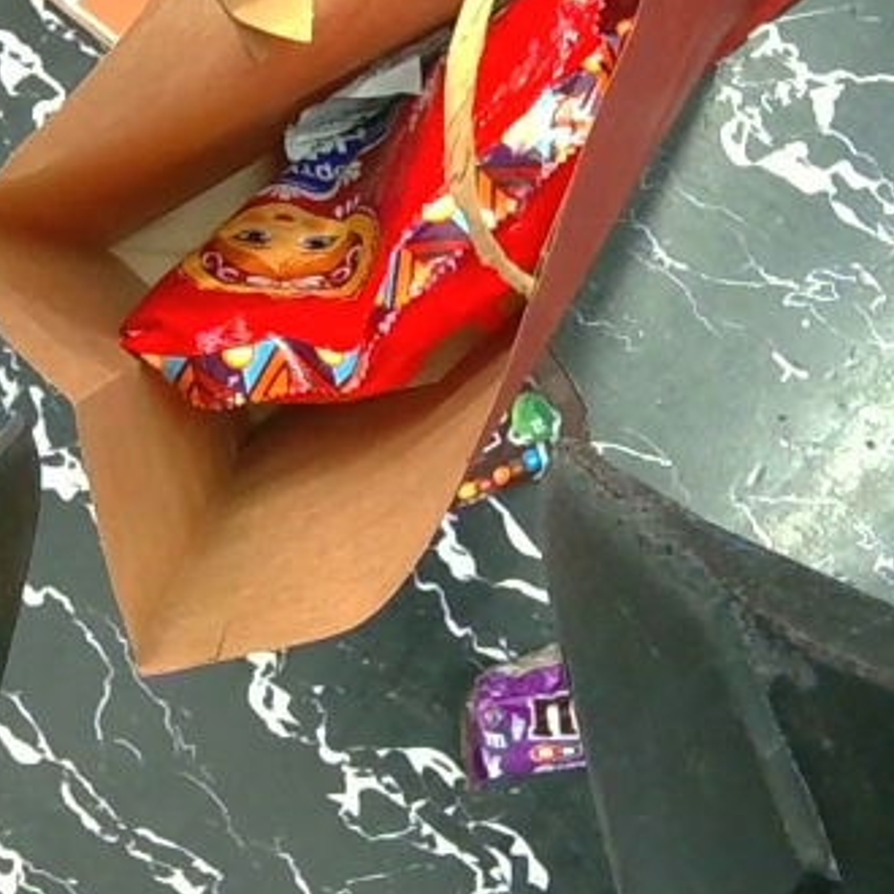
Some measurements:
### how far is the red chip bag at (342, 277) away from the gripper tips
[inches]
6.8 in

